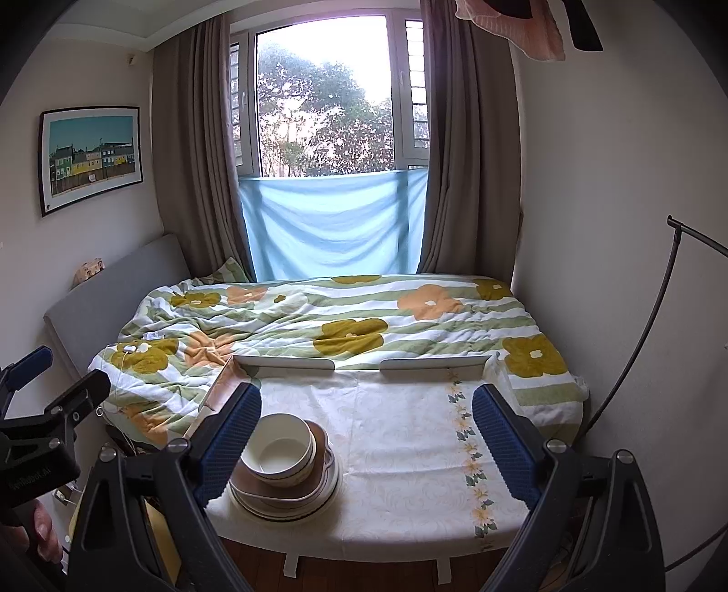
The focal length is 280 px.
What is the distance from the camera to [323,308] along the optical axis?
4.206 ft

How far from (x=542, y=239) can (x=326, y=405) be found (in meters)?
1.236

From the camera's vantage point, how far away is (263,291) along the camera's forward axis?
1415 millimetres

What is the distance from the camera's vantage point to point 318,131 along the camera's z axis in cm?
143.0

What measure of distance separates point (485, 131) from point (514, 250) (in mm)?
694

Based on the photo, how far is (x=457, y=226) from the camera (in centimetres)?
146.5

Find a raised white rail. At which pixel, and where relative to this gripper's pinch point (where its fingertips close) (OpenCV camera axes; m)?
(285,364), offset (-0.191, 0.092, 0.513)

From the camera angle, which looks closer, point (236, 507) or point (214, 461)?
point (214, 461)

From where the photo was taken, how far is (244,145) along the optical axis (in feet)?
4.660

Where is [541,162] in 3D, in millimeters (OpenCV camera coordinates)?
(856, -717, 1014)

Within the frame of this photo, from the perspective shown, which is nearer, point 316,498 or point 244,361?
point 316,498

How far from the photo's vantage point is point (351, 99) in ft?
4.365

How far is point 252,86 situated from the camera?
4.023ft

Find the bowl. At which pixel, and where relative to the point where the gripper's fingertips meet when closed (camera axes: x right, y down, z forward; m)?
(278,453), offset (-0.137, 0.188, 0.256)

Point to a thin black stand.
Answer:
[650, 319]

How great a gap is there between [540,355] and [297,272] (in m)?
1.494

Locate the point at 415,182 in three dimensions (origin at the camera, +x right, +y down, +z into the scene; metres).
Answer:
(0.302, -0.767, 1.536)

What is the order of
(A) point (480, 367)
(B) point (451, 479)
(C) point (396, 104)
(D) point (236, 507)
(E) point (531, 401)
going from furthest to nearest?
1. (C) point (396, 104)
2. (E) point (531, 401)
3. (A) point (480, 367)
4. (B) point (451, 479)
5. (D) point (236, 507)

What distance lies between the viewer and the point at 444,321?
3.709 feet

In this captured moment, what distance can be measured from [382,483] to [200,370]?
0.853 meters
